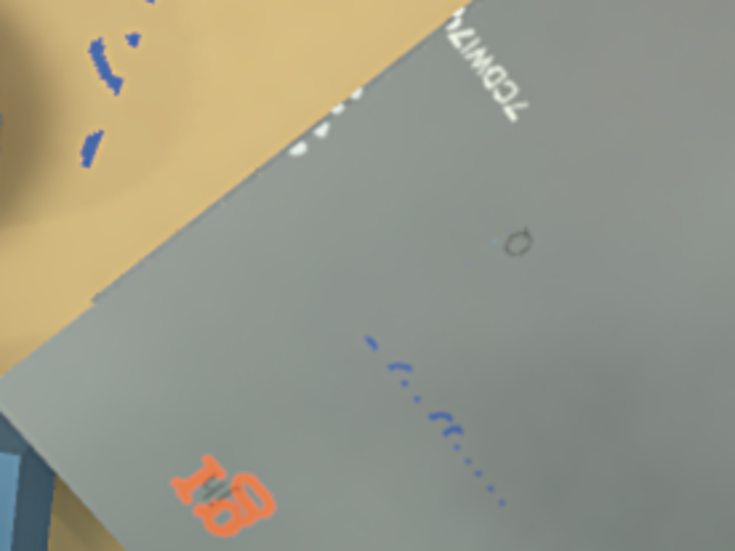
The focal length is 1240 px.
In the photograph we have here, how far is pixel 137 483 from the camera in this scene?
12.8 centimetres

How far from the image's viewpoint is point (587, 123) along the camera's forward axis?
4.54 inches

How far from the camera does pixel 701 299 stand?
0.388ft

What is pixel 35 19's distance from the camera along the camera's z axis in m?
0.154
